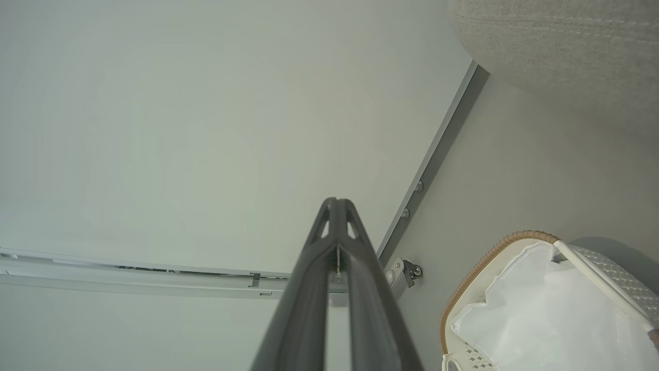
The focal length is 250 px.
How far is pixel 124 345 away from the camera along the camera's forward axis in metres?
0.56

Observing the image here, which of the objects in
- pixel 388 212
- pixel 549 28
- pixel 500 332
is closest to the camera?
pixel 549 28

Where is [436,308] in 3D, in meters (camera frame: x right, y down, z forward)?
(0.293, 0.333, 0.683)

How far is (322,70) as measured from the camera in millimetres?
555

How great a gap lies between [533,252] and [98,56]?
2.748ft

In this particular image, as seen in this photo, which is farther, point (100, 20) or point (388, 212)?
point (388, 212)

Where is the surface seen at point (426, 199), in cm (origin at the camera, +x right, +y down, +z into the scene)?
(30.8, 4.3, 79.9)

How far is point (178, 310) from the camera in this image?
665 millimetres

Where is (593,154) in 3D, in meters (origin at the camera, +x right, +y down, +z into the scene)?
(0.424, -0.052, 0.388)

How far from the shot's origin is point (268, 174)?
68.0 centimetres

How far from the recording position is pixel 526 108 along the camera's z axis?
1.688 feet

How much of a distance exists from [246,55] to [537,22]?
1.627ft

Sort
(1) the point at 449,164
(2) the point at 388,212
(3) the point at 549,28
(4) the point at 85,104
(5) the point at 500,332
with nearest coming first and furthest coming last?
(3) the point at 549,28, (5) the point at 500,332, (4) the point at 85,104, (1) the point at 449,164, (2) the point at 388,212

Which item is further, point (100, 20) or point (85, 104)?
point (85, 104)

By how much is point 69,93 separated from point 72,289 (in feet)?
1.62

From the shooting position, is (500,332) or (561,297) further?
(500,332)

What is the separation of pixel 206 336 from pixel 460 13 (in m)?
0.82

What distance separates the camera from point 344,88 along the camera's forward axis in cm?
58.2

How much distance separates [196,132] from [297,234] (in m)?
0.42

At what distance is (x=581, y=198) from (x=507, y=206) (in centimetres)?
13.5

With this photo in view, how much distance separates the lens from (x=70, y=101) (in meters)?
0.51

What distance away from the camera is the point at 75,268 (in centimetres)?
69.0

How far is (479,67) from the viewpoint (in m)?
0.65
